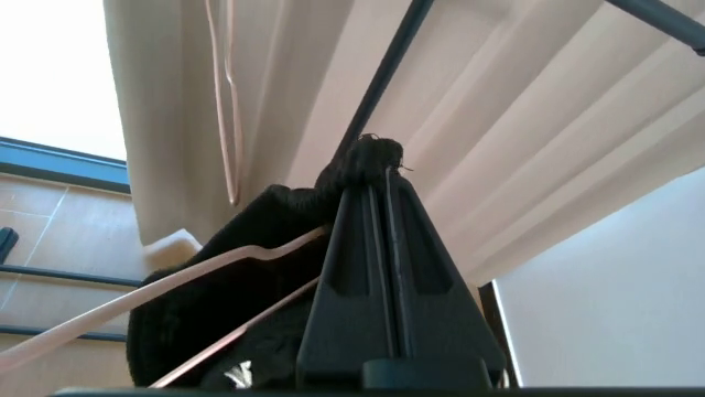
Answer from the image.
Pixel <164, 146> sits 0.88 m from the camera.
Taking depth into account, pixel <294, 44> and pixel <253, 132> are 0.29 m apart.
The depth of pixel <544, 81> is 0.75 m.
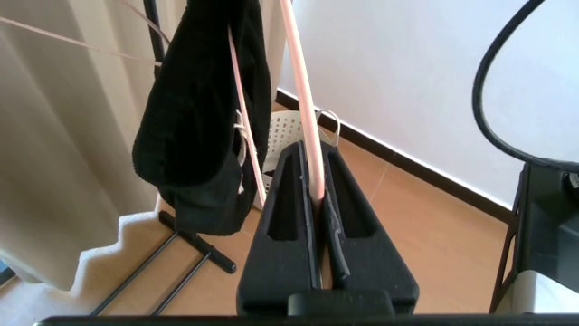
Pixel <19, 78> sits 0.66 m from the camera.
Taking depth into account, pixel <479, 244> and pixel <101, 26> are 1.63 m apart.
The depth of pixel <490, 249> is 1.31 m.
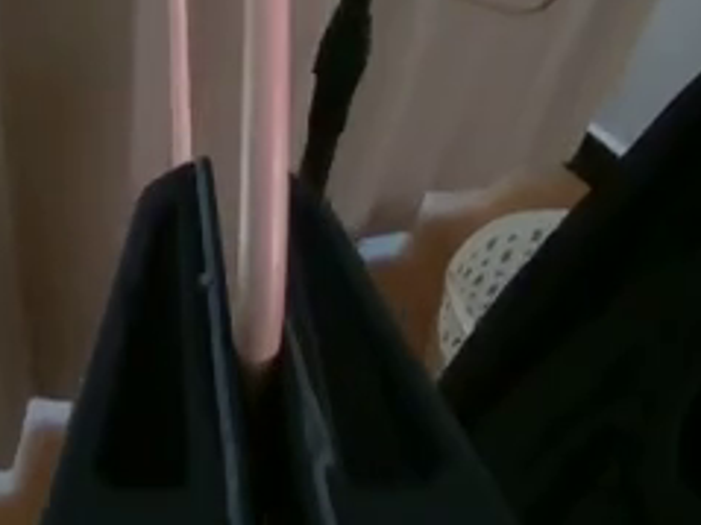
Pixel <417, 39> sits 1.25 m from the camera.
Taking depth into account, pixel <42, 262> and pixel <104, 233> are 0.10 m apart.
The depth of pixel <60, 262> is 1.06 m.
